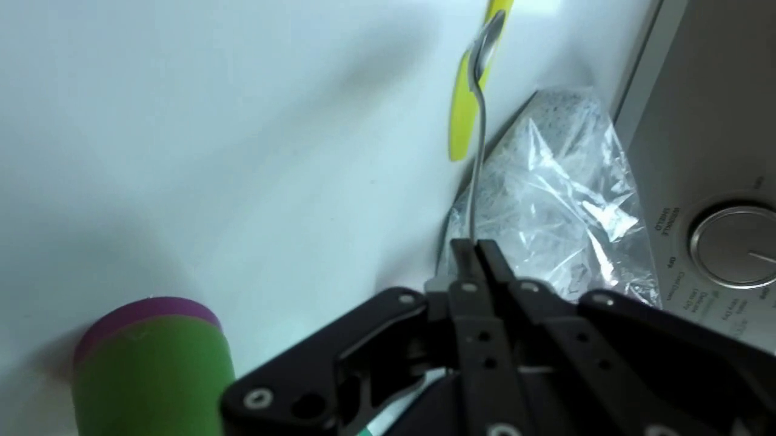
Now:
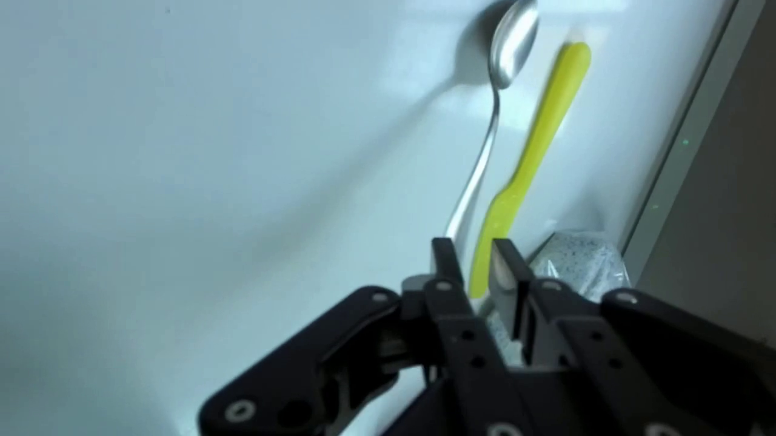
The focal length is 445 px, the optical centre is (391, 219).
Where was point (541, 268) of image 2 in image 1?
[522, 128]
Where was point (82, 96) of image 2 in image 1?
out of view
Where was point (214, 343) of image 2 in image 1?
[209, 200]
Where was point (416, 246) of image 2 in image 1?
[386, 108]
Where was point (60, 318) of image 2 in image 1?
[71, 176]
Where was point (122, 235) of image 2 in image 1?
[105, 101]
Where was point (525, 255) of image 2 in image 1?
[506, 117]
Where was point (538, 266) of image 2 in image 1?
[519, 126]
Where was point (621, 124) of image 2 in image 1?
out of view
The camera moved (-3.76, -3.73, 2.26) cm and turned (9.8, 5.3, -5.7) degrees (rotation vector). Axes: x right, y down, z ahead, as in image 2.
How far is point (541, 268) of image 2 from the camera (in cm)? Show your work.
Match in image 1: (522, 128)
Lens distortion: small
Corrected for the turn = (522, 128) rotated by (-9.8, -5.3, 5.7) degrees = (481, 217)
Parallax in x = 481 - 541 = -60 px
Pixels from centre = 481 - 391 = 90 px
Depth = (focal length × move right - pixels from centre × move ahead) / parallax = (445 × (-3.76) - 90 × 2.26) / (-60) = (-1673.2 - 203.4) / (-60) = -1876.6 / (-60) = 31.3 cm
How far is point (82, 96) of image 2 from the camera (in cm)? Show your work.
Match in image 1: out of view, so can't triangulate
Estimated depth ≈ 14.1 cm
